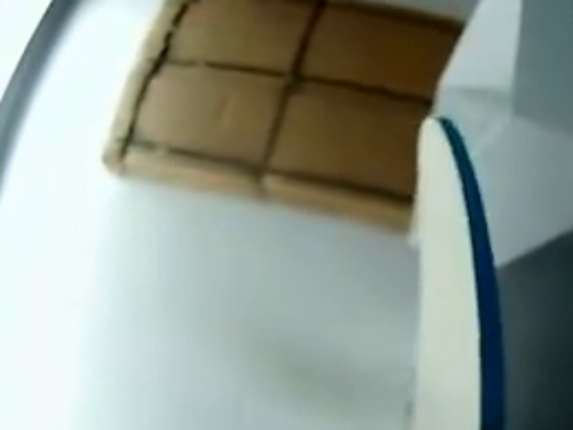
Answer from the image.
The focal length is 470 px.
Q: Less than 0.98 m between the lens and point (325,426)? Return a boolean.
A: false
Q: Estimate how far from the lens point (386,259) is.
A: Point (386,259) lies at roughly 1.52 m from the camera.
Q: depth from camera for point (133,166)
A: The depth of point (133,166) is 1.58 m.
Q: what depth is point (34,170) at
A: From where the picture was taken, point (34,170) is about 1.80 m away.
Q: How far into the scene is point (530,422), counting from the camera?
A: From the lens, point (530,422) is about 0.39 m away.
